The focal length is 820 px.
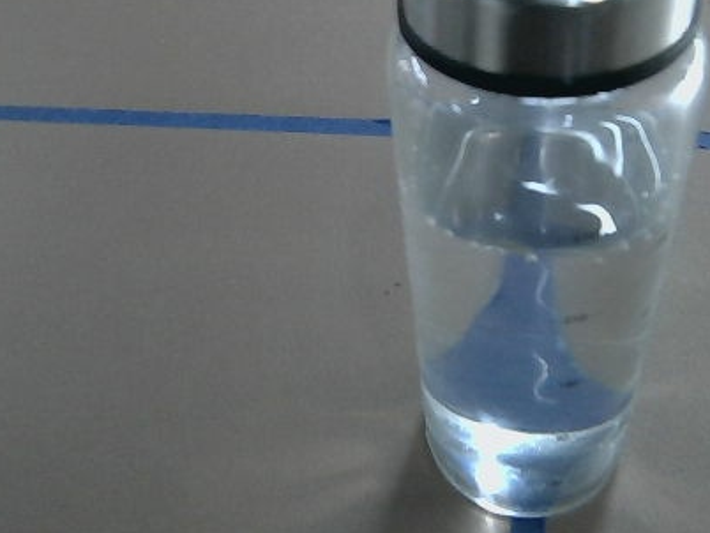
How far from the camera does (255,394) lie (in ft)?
0.907

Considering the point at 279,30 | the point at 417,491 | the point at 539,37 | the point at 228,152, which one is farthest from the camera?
the point at 279,30

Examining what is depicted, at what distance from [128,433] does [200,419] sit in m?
0.023

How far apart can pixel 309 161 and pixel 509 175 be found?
20.7cm

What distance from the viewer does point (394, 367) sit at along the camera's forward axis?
278 millimetres

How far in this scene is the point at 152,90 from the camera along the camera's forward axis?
398 millimetres

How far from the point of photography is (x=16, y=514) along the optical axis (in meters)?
0.256

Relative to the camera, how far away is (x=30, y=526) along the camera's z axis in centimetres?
25.3

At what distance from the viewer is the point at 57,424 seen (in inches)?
10.87

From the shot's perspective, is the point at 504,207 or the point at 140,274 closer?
the point at 504,207

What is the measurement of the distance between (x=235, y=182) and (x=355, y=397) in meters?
0.121

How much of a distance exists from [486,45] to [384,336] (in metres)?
0.164

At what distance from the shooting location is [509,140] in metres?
0.149

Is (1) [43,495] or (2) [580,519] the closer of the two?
(2) [580,519]

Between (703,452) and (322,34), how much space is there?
27.6 centimetres

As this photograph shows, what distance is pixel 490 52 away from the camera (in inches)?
5.40

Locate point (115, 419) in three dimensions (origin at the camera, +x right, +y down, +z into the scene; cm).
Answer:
(-7.8, 5.0, 27.5)

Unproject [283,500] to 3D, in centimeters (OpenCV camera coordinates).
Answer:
(-2.1, 7.0, 25.1)

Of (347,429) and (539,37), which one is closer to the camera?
(539,37)

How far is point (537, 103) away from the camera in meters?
0.143

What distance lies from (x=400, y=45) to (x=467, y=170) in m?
0.027

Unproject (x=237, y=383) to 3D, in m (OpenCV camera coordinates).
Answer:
(-0.039, 0.039, 0.280)

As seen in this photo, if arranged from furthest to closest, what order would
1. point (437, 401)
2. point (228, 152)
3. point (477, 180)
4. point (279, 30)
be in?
point (279, 30) > point (228, 152) > point (437, 401) > point (477, 180)
